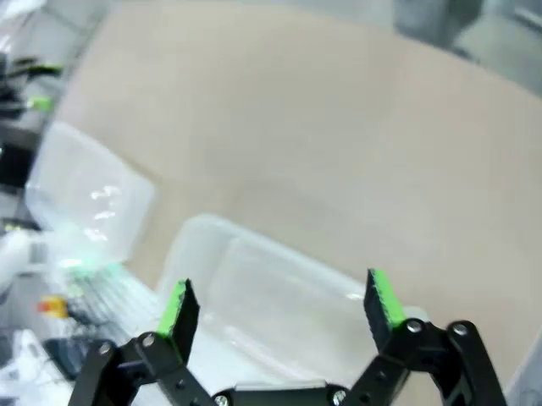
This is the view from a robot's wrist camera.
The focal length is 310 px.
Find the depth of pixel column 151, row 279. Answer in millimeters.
~526 millimeters.

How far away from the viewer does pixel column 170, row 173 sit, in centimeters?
~53.7 centimeters.

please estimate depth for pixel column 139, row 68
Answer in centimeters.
~61.1 centimeters.

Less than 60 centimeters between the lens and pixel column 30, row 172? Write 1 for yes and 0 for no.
0

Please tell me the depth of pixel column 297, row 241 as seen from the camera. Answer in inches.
~17.5 inches.

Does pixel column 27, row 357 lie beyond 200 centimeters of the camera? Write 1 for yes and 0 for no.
0

